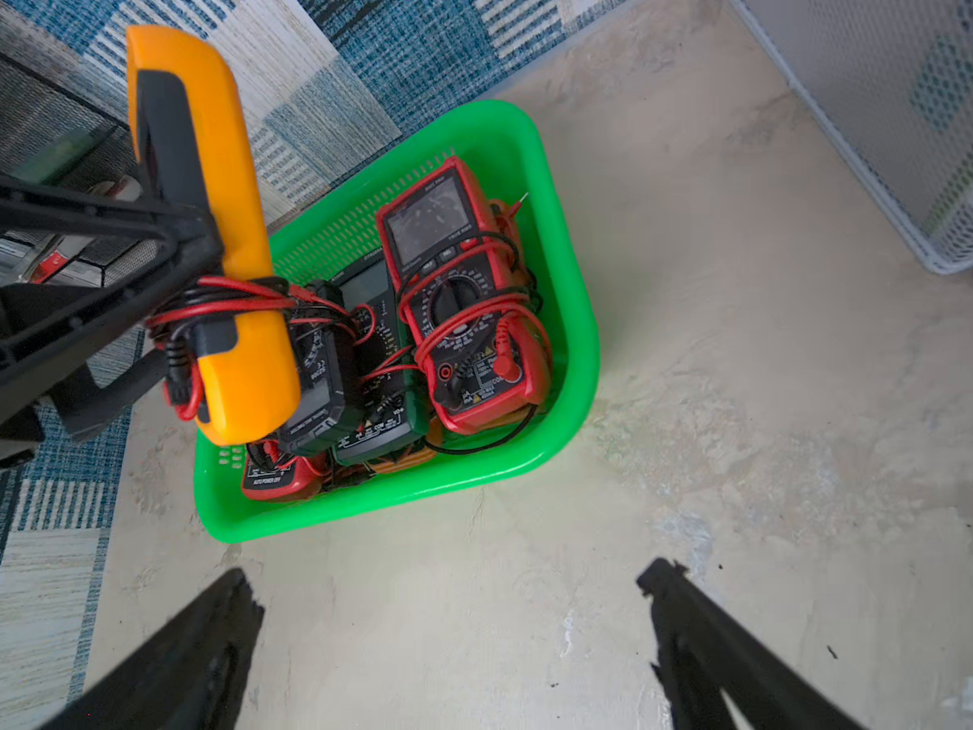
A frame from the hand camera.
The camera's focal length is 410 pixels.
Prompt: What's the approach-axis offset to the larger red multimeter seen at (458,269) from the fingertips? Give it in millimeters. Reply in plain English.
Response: For the fingertips to be even with the larger red multimeter seen at (458,269), the arm must advance 207 mm.

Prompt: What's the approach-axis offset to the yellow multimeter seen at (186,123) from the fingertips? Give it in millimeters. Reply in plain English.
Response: For the fingertips to be even with the yellow multimeter seen at (186,123), the arm must advance 109 mm.

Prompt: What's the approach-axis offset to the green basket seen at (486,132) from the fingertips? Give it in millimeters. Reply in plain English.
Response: For the fingertips to be even with the green basket seen at (486,132), the arm must advance 293 mm.

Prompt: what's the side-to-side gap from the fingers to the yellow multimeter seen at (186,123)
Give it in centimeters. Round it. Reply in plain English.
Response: Compared with the fingertips, the yellow multimeter seen at (186,123) sits off to the side by 10 cm to the left.

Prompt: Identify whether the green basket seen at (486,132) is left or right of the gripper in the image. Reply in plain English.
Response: To center on the green basket seen at (486,132), the arm must translate right.

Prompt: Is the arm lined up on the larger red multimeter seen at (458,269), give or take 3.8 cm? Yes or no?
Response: yes

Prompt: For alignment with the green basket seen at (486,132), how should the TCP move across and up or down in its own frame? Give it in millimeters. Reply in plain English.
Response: The in-plane displacement from the gripper axis to the green basket seen at (486,132) amounts to 26 mm to the right and 94 mm up.

